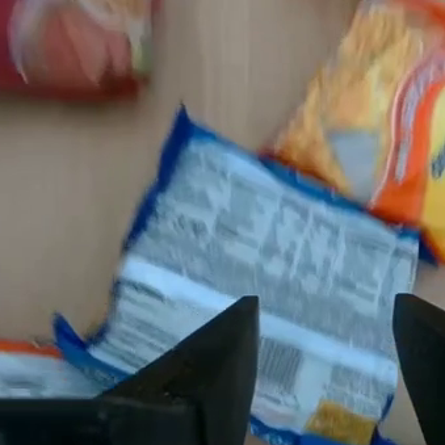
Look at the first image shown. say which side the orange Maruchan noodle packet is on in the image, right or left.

Right

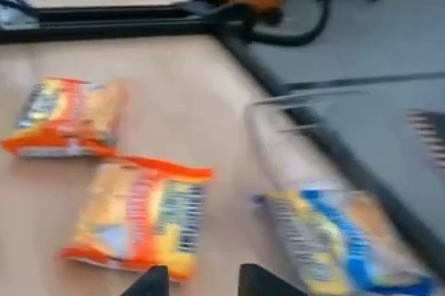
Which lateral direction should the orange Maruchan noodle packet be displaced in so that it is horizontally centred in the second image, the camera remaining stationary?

Right

